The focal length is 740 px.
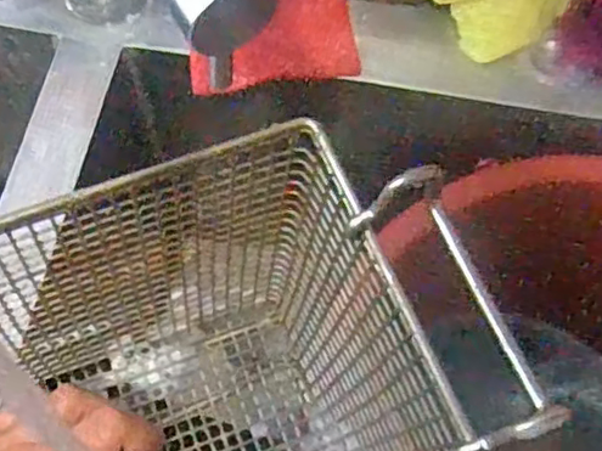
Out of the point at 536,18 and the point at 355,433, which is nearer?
the point at 355,433

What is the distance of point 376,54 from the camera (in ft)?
1.465

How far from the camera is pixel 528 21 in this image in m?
0.440

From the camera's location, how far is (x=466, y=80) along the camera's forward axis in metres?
0.449

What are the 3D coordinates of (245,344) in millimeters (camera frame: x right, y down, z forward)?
(-28, 59, 372)

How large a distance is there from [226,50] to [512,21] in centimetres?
16.4

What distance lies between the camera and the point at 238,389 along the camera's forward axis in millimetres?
367

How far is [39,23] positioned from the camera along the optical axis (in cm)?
45.0

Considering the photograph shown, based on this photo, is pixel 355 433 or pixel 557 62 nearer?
pixel 355 433

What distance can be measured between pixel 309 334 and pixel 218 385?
51 millimetres

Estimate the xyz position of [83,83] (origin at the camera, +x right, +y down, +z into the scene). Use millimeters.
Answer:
(-129, -84, 429)

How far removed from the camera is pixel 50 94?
426 mm

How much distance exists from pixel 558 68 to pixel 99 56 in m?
0.267

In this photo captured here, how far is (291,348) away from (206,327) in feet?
0.143

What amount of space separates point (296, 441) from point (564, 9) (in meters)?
0.283

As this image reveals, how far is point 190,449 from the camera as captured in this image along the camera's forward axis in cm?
35.6

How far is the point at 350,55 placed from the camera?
43.7 centimetres

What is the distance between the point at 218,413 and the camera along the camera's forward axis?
0.362 meters

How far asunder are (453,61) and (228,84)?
13.5 centimetres

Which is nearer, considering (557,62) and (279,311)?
(279,311)

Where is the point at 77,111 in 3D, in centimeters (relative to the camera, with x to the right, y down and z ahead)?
(-13.2, -6.7, 42.6)
